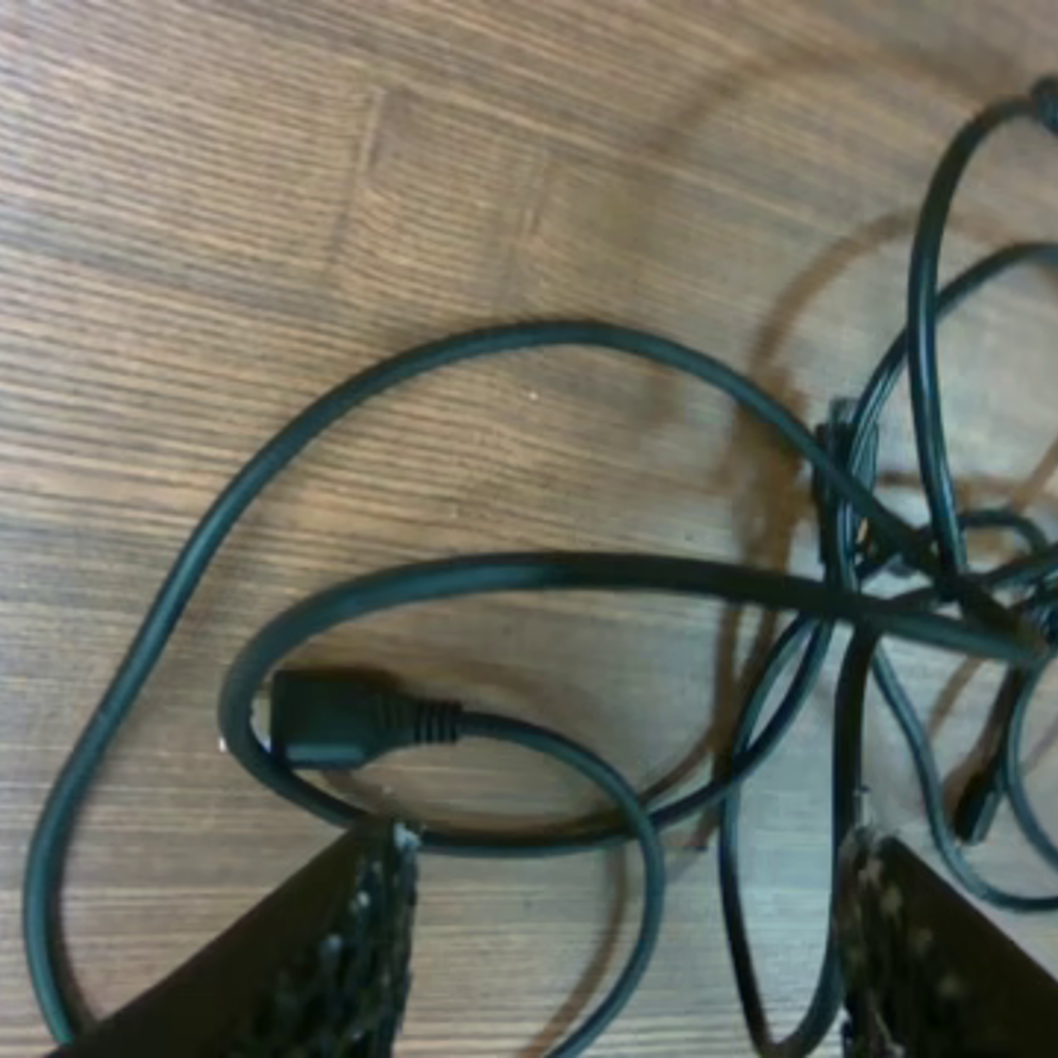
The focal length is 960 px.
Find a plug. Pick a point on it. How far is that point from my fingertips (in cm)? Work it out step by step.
Where the fingertips would meet: pixel (630, 869), depth ~ 9.5 cm
Plug: pixel (348, 715), depth ~ 20.8 cm
Forward = object depth - fingertip depth = 20.8 - 9.5 = 11.3 cm
Right of the fingertips ~ -6.3 cm
Down from the fingertips ~ 0.6 cm
Straight-line distance = sqrt(forward**2 + right**2 + down**2) = sqrt(11.3**2 + (-6.3)**2 + 0.6**2) = 13.0 cm
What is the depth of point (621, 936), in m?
0.28
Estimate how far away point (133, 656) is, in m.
0.20
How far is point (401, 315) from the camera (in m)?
0.20
